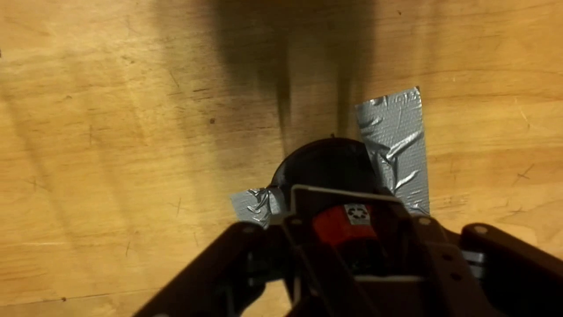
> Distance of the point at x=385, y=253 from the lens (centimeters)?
14.3 cm.
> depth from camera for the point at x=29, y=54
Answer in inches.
8.4 in.
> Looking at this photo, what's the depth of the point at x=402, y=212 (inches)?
5.3 in.
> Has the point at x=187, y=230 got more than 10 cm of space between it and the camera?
Yes.
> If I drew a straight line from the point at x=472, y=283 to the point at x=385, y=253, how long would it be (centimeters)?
5.8 cm.
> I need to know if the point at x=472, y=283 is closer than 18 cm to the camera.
Yes.
